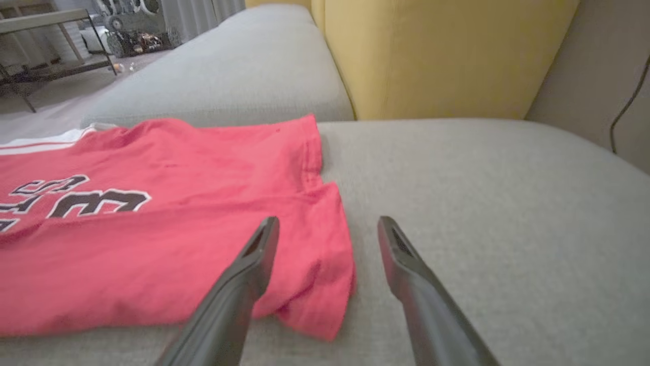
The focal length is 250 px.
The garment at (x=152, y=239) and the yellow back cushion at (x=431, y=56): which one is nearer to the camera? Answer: The nearer one is the garment.
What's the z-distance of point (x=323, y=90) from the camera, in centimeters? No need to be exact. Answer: It's roughly 51cm from the lens.
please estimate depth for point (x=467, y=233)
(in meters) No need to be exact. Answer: I'd say 0.17m.
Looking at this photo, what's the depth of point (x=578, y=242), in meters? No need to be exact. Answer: About 0.16m.
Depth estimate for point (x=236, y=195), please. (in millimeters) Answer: 187mm or so.
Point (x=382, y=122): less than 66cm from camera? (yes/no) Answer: Yes.
